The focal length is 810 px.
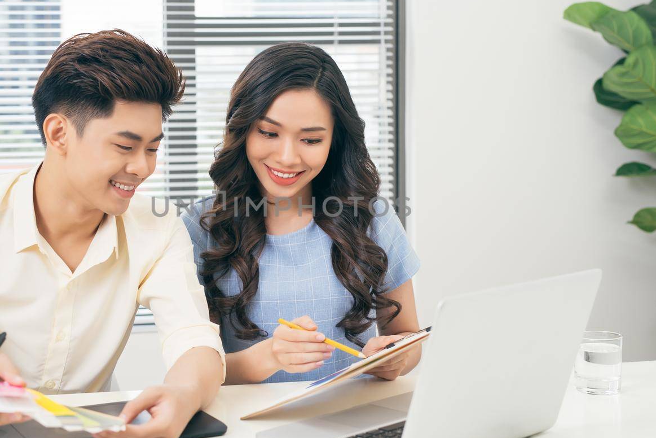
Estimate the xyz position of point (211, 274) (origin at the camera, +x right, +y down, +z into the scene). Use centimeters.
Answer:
(-27, 13, 186)

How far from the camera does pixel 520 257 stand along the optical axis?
311 cm

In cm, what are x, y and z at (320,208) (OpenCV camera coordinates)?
(-2, -3, 199)

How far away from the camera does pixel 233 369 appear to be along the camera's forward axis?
1714 mm

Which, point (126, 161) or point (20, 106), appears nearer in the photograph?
point (126, 161)

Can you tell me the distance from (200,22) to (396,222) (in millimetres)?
1359

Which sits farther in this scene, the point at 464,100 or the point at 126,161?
the point at 464,100

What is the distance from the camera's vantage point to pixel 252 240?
188 centimetres

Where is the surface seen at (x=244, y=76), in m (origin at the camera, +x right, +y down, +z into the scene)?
(-0.19, -0.33, 1.85)

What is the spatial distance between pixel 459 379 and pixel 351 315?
34.5 inches

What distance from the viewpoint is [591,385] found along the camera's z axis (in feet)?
4.86

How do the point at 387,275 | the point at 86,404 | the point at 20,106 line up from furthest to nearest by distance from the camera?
the point at 20,106
the point at 387,275
the point at 86,404

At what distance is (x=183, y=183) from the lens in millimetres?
2989

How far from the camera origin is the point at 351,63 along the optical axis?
10.2 feet

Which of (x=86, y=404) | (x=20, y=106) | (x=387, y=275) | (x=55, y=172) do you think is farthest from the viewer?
(x=20, y=106)

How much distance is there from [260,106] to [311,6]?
138 cm

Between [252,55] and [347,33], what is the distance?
0.37 metres

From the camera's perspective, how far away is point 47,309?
157 centimetres

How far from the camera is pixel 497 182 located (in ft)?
10.1

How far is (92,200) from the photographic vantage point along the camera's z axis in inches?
60.0

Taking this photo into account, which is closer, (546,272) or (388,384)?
(388,384)

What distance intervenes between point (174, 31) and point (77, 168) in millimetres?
1543

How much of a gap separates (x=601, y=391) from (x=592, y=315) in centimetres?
180
